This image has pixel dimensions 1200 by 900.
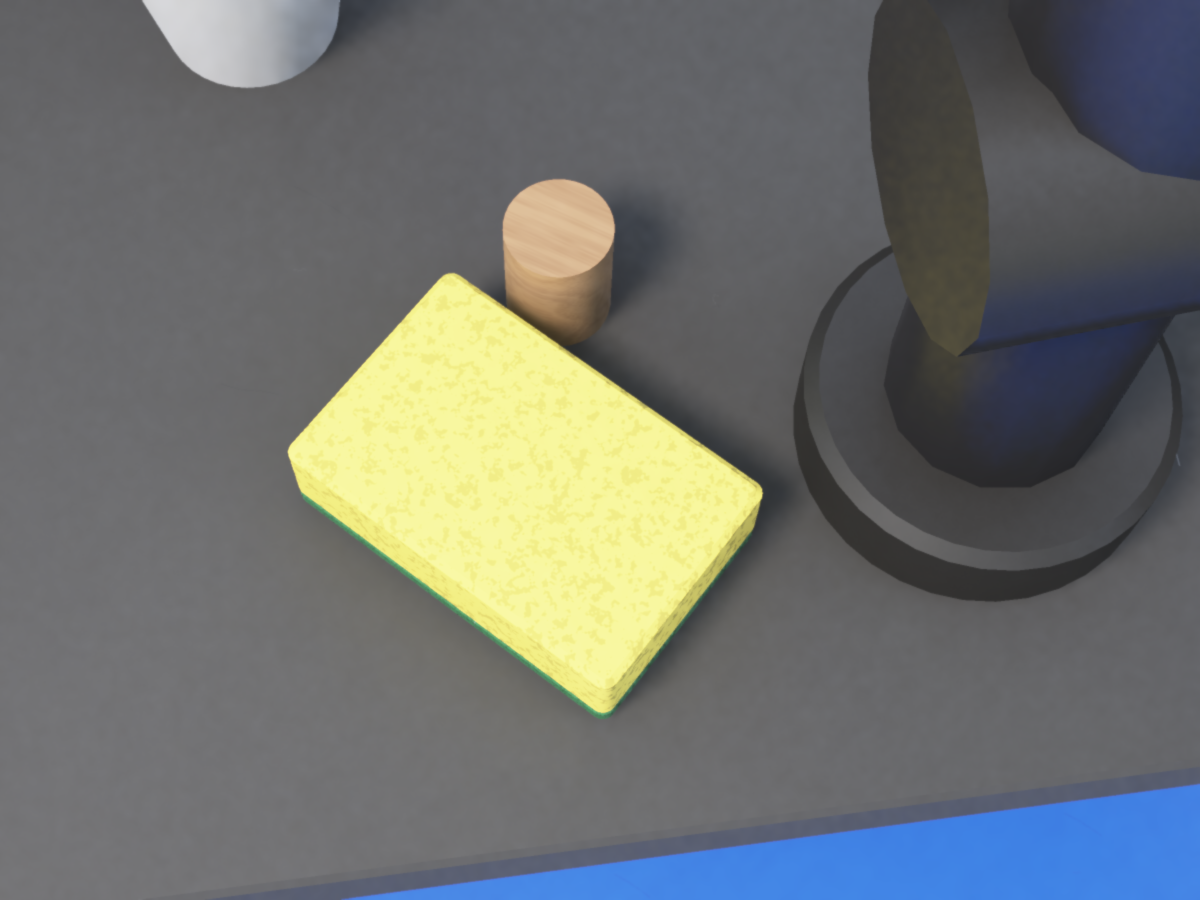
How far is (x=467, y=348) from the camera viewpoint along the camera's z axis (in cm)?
56.4

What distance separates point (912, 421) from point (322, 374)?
0.587ft

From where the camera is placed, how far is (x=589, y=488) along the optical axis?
54.8 centimetres

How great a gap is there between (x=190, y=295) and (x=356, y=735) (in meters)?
0.150

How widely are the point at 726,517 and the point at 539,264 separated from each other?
9.0cm

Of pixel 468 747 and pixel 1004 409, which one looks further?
pixel 468 747

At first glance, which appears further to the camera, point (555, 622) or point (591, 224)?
point (591, 224)

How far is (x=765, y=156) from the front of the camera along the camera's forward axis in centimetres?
63.0

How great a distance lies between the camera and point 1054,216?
40.0 centimetres

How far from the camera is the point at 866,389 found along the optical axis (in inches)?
22.07

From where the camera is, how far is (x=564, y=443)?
553mm

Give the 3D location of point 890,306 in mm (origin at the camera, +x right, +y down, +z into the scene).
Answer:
(84, -42, 571)

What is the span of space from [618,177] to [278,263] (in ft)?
0.362

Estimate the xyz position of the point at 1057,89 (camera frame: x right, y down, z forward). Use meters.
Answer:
(0.091, -0.072, 0.394)

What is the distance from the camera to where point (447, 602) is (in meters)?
0.565

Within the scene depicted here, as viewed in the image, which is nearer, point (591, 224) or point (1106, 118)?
point (1106, 118)

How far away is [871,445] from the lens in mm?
554
